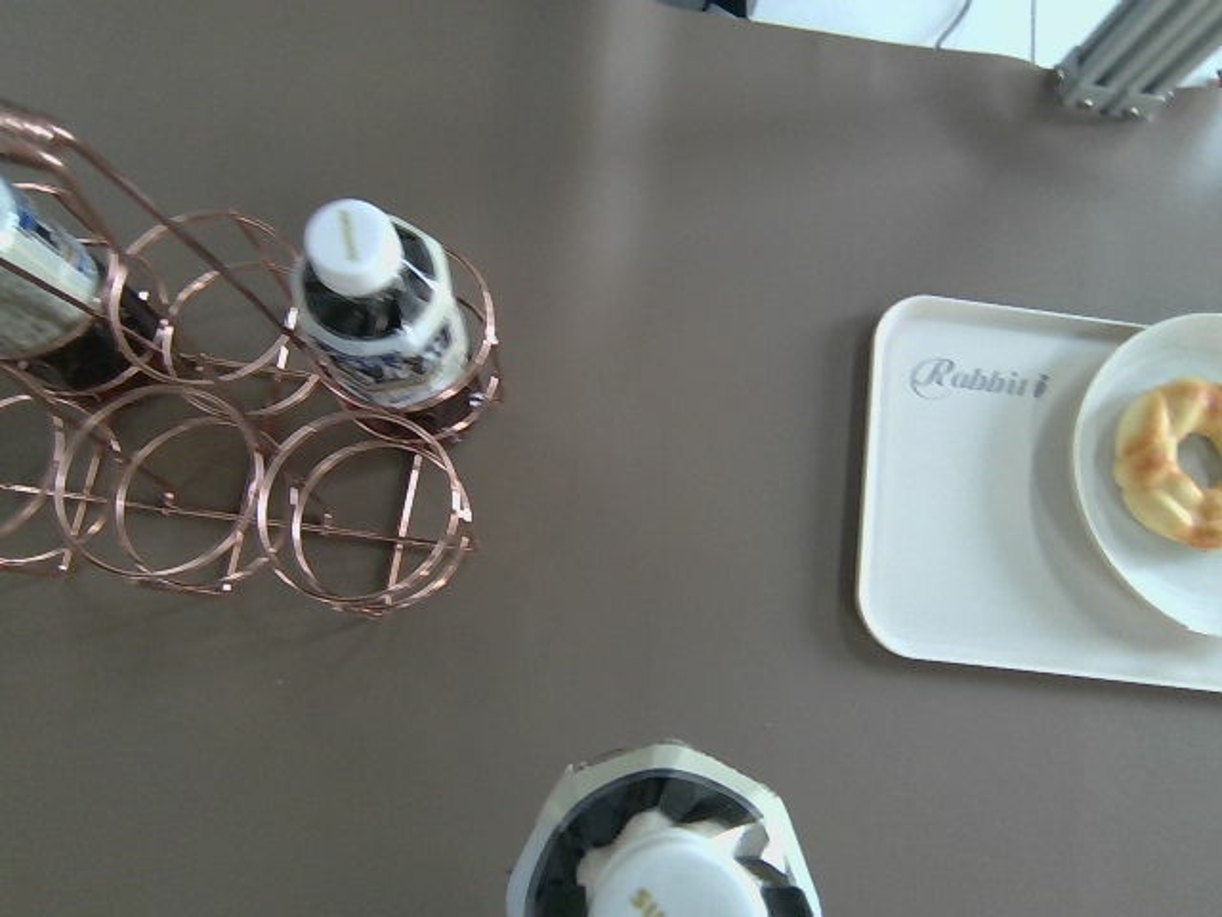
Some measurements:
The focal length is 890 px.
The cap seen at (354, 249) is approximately 0.031 m in width.
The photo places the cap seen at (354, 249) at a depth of 0.308 m.
